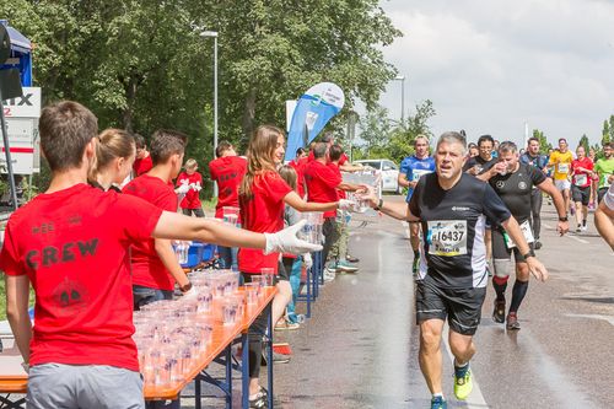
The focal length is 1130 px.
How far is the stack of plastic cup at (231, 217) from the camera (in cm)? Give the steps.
Opposite edges: (235, 206), (235, 226)
Physical size ~ 17.3 cm
Apparent size = 226 - 206 = 20 px
Depth = focal length * physical size / apparent size = 1130 * 17.3 / 20 = 977.5 cm
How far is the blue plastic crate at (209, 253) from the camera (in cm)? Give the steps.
Opposite edges: (206, 243), (206, 261)
Physical size ~ 21.1 cm
Apparent size = 261 - 243 = 18 px
Depth = focal length * physical size / apparent size = 1130 * 21.1 / 18 = 1324.6 cm
